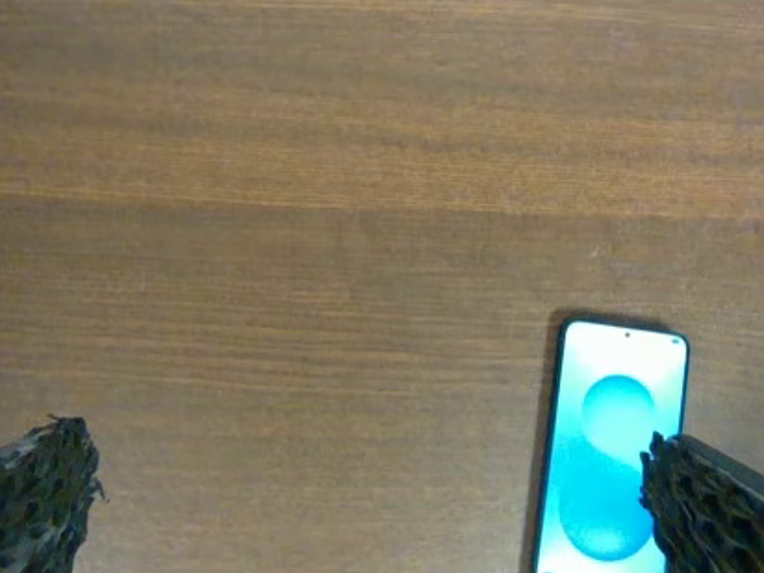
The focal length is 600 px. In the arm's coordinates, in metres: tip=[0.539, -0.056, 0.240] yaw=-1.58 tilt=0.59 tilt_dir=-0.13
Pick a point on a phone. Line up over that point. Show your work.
Phone: at (622, 371)
Going straight down, the gripper lands at: (341, 366)
Offset right in the image ≈ 0.161 m
Offset up in the image ≈ -0.002 m
Image right, in the arm's axes = (cos(yaw), sin(yaw)) = (cos(-1.58), sin(-1.58)) = (-0.009, -1.000)
Image up, in the arm's axes = (-sin(yaw), cos(yaw)) = (1.000, -0.009)
Move = offset right × image right + offset up × image up = 0.161 × (-0.009, -1.000) + (-0.002) × (1.000, -0.009) = (-0.003, -0.161) m
Goal = tip + move = (0.539, -0.056) + (-0.003, -0.161) = (0.536, -0.217) m
Distance to move = √((-0.003)² + (-0.161)²) = 0.161 m
Lined up before moving (within 0.02 m)? 0.161 ≥ 0.02, so no
